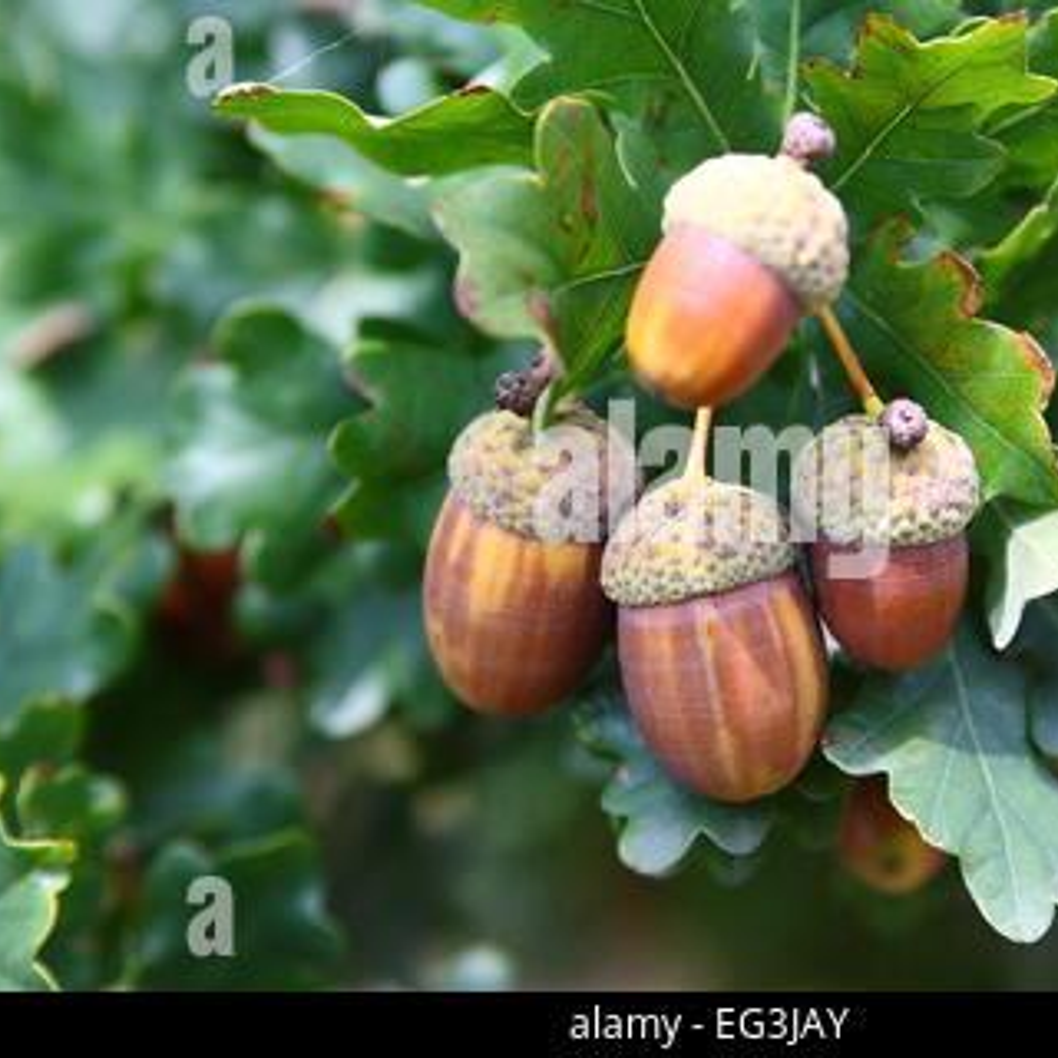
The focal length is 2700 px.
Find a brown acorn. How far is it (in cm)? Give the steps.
Pixel: (715, 639)
Edge pixels: (679, 481), (752, 798)
Span in the image = √((752 - 679)² + (798 - 481)²) = 325 px
Actual span ≈ 3.0 cm
Depth = focal length · actual span / span in the image = 2700 · 3.0 / 325 = 24.9 cm
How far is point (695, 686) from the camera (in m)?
0.25
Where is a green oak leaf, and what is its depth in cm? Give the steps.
Pixel: (395, 137)
Edge pixels: (216, 107), (527, 143)
Span in the image = √((527 - 216)² + (143 - 107)²) = 313 px
Actual span ≈ 2.9 cm
Depth = focal length · actual span / span in the image = 2700 · 2.9 / 313 = 25.0 cm
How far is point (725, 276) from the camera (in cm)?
23.0
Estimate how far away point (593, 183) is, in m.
0.24
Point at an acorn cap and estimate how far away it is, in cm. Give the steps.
Pixel: (884, 487)
Edge pixels: (795, 481), (976, 490)
Span in the image = √((976 - 795)² + (490 - 481)²) = 181 px
Actual span ≈ 1.7 cm
Depth = focal length · actual span / span in the image = 2700 · 1.7 / 181 = 25.4 cm
